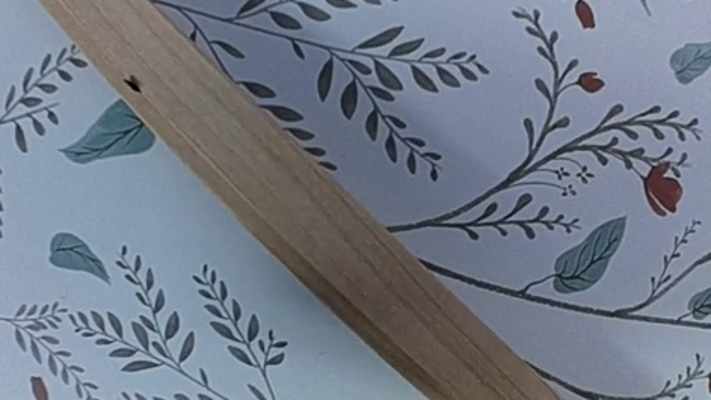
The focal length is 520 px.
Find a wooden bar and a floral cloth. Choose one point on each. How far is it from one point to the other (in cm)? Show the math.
Wooden bar: at (283, 196), depth ≈ 12.0 cm
Floral cloth: at (550, 43), depth ≈ 15.0 cm
Difference across the image ≈ 9.1 cm
Depth difference = 15.0 - 12.0 = 3.0 cm
Straight-line distance = sqrt(difference across the image^2 + depth difference^2) = sqrt(9.1^2 + 3.0^2) = 9.6 cm
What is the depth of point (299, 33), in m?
0.147
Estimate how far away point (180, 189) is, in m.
0.142
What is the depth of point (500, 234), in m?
0.145
